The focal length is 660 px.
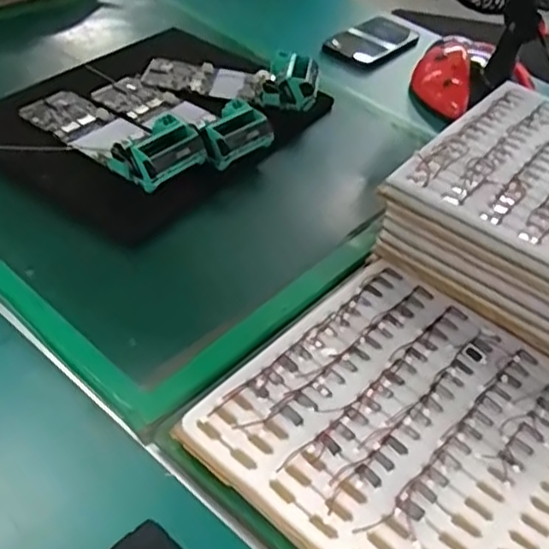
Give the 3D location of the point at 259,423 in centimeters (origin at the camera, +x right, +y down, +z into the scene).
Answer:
(-1.0, 9.6, 42.6)

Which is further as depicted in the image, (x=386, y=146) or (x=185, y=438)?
(x=386, y=146)

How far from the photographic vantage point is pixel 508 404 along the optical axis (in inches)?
18.16

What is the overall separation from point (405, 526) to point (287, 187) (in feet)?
1.28

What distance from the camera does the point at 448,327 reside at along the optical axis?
50.9 cm

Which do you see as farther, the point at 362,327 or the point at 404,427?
the point at 362,327

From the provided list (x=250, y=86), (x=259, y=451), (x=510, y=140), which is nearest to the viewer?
(x=259, y=451)

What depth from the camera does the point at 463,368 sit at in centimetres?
48.1

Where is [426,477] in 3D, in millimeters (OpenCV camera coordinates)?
(95, 127, 413)

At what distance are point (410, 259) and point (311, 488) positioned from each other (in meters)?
0.23

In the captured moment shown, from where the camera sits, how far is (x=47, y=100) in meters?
0.64

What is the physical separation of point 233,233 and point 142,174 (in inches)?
4.27

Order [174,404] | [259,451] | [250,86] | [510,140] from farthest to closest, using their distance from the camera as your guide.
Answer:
[250,86]
[510,140]
[174,404]
[259,451]

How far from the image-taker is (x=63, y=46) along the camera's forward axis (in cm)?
78.9

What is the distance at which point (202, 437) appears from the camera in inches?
16.37

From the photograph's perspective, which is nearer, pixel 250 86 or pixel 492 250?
pixel 492 250

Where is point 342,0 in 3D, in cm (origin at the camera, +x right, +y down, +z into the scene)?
(12.9, -52.1, 125.6)

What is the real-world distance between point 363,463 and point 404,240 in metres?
0.20

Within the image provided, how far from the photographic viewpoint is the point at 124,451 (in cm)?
80.8

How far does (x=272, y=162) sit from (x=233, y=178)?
0.187 feet

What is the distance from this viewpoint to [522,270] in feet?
1.58

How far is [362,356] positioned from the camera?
18.86 inches

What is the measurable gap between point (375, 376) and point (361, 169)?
1.072 ft
